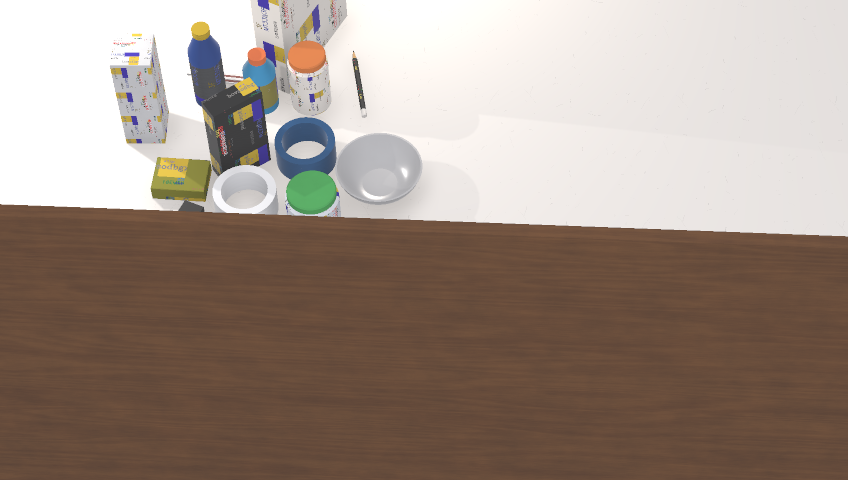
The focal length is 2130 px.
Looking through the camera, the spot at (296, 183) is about 11.1 feet away.
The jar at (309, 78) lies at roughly 11.5 feet from the camera.
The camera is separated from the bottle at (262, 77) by 11.5 feet.
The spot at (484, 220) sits 11.3 feet from the camera.
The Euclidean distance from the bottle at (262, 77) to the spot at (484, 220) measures 1.4 feet.
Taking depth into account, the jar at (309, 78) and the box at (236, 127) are 0.5 feet apart.
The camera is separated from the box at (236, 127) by 11.2 feet.
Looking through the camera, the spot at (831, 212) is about 11.3 feet away.
